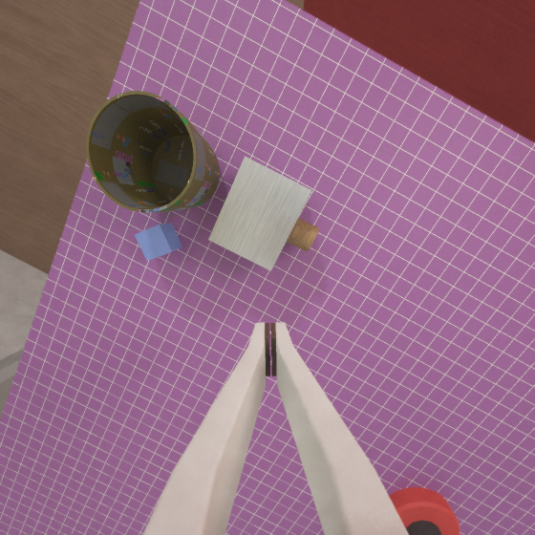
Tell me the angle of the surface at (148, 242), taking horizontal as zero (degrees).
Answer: 0
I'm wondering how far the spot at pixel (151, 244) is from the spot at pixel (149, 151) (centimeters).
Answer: 9.1
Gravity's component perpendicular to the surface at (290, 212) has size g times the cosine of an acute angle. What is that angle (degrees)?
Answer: 0
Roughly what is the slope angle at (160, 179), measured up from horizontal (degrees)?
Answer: 1
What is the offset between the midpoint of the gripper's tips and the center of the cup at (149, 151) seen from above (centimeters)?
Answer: 14.4
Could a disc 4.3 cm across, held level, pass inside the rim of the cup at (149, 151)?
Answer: yep
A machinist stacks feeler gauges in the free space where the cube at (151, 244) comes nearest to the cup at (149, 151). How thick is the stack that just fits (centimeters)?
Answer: 1.7
